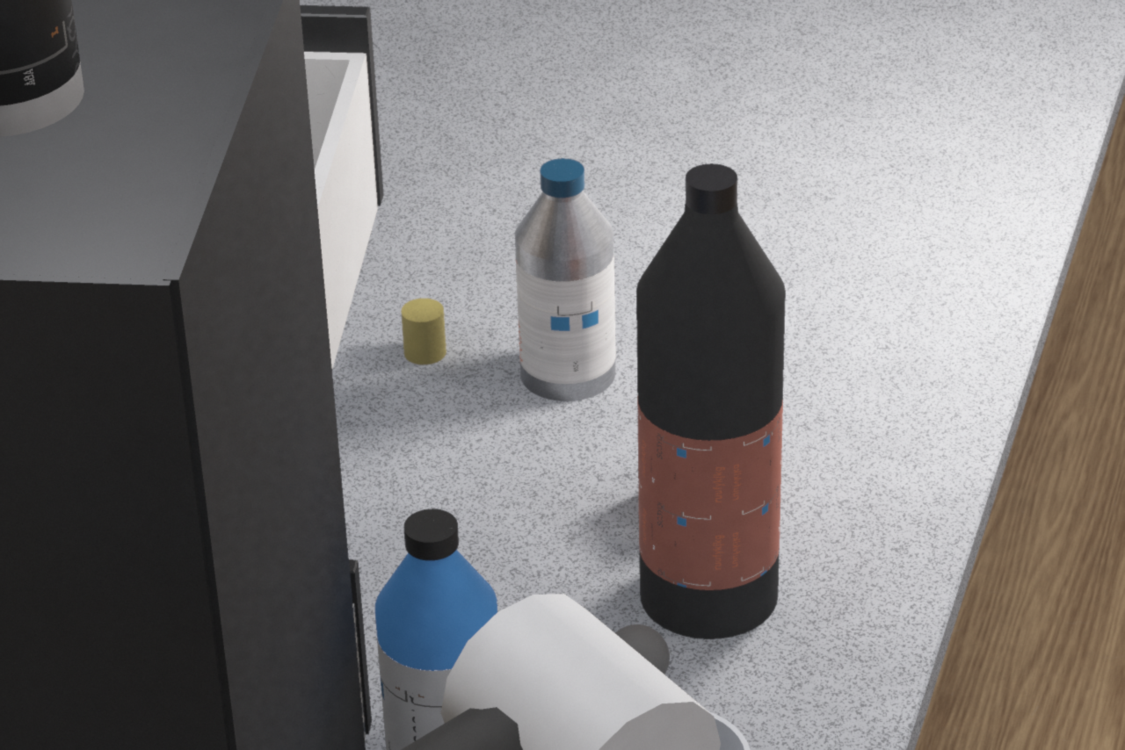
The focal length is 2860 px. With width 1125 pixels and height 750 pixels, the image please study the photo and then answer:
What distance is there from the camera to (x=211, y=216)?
1.184 m

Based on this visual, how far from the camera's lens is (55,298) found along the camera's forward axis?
44.73 inches

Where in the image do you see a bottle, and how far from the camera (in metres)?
(425, 624), 1.586 metres

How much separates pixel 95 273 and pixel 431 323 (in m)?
0.885

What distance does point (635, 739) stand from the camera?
1127 mm

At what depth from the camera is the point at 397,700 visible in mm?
1622

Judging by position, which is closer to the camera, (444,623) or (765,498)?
(444,623)

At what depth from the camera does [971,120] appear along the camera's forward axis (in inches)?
90.25

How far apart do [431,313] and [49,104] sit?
0.809 meters

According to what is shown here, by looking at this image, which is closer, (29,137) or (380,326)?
(29,137)

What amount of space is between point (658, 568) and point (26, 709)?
58.4 cm

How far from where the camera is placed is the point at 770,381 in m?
1.690

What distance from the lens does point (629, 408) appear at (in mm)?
1986

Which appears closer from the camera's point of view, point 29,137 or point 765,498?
point 29,137

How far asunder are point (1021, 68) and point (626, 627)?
81.6 cm

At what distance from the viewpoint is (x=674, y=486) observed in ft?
5.653

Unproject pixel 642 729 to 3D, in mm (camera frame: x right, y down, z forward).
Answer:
(32, 140, 1128)

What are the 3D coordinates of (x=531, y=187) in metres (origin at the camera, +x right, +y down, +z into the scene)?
(-0.024, -0.146, 2.226)
